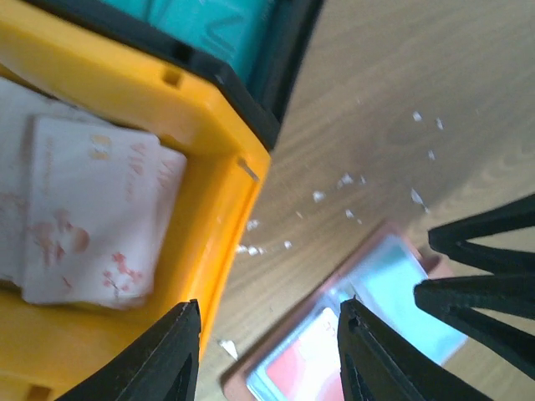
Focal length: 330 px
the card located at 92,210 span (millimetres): 86
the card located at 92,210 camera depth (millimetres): 160
